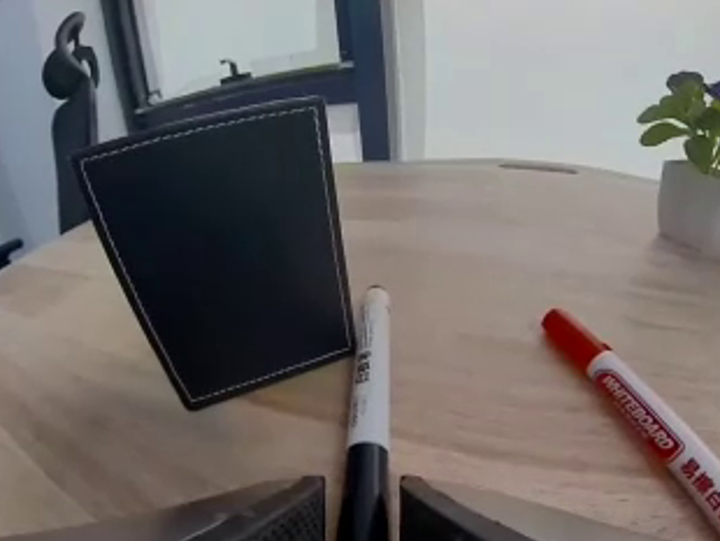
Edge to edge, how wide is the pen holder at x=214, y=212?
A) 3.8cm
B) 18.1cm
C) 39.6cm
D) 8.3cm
D) 8.3cm
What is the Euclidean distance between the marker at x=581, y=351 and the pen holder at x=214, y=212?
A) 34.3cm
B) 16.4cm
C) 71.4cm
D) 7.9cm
B) 16.4cm
